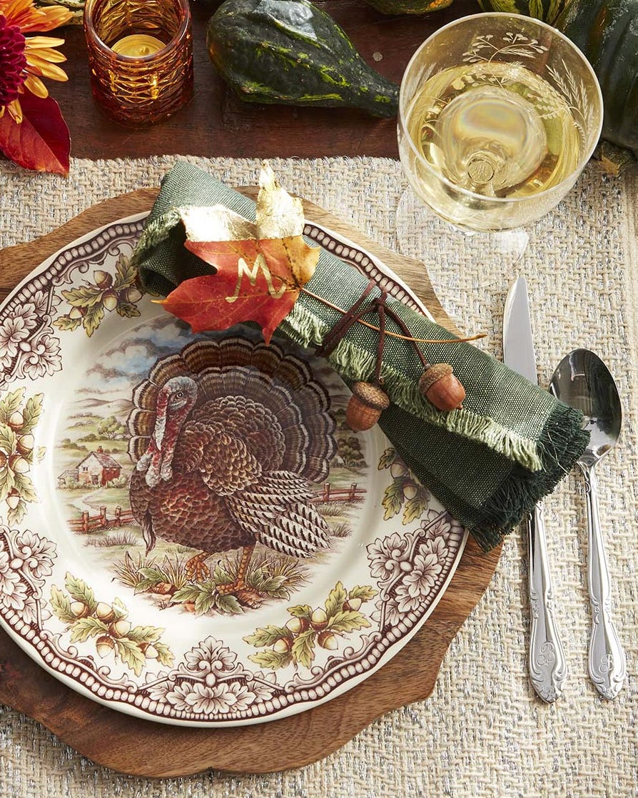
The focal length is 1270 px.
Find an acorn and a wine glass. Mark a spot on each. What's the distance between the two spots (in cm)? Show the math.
Acorn: at (365, 406), depth ≈ 63.1 cm
Wine glass: at (490, 135), depth ≈ 67.3 cm
Offset in the image plane ≈ 15.8 cm
Depth offset = 67.3 - 63.1 = 4.2 cm
Straight-line distance = √(offset in the image plane² + depth offset²) = √(15.8² + 4.2²) = 16.3 cm
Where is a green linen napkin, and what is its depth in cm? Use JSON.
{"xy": [429, 440], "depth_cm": 64.1}
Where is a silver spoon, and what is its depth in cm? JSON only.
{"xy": [604, 432], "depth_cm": 68.3}
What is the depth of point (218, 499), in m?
0.660
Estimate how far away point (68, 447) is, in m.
0.662
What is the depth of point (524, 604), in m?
0.671
